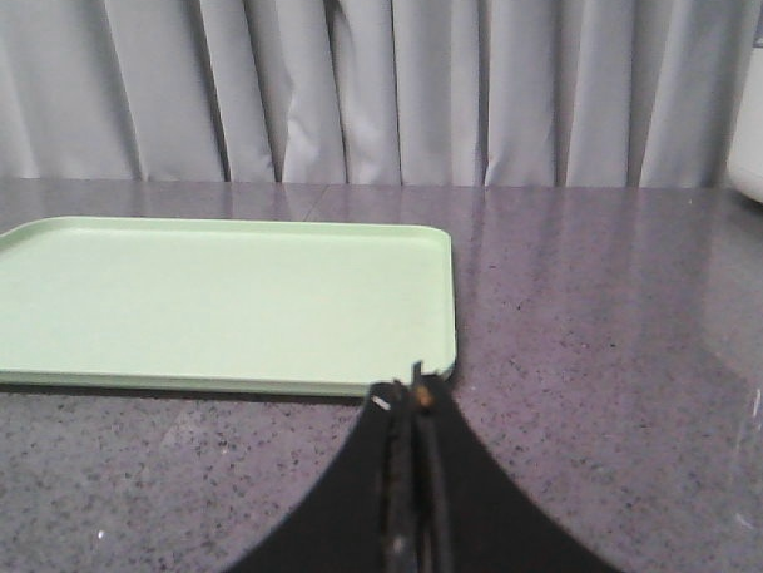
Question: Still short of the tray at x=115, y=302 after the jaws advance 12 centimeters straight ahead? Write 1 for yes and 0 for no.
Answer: 1

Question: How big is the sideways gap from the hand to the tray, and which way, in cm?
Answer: 19 centimeters left

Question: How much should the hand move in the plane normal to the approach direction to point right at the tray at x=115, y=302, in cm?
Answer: 19 centimeters left, 10 centimeters down

